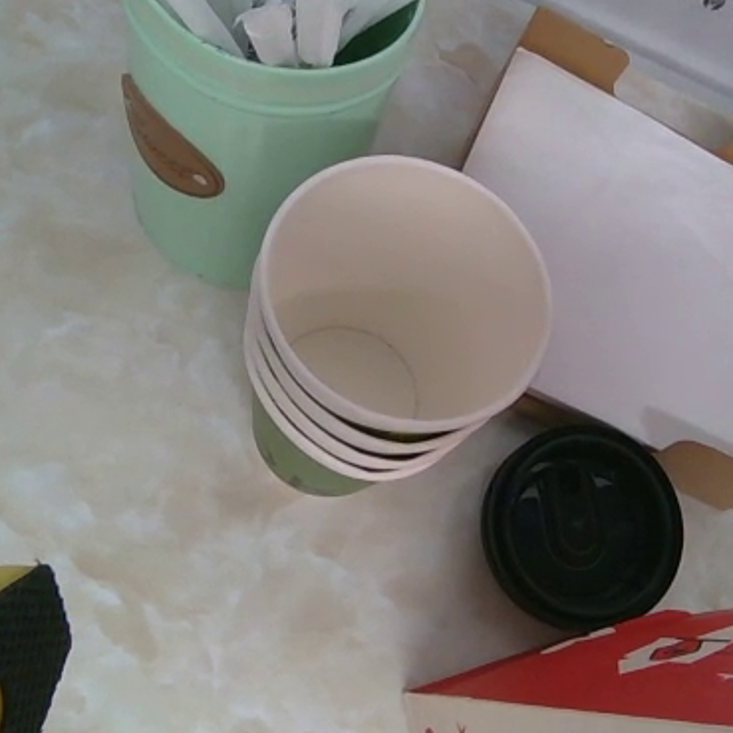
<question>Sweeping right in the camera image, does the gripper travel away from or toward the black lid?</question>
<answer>toward</answer>
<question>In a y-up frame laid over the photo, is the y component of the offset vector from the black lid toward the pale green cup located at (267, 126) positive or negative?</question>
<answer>positive</answer>
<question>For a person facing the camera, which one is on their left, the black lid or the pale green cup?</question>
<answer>the black lid</answer>
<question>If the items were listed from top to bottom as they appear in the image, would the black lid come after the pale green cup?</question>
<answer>yes</answer>
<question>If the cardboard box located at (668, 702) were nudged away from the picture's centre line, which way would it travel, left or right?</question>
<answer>right</answer>
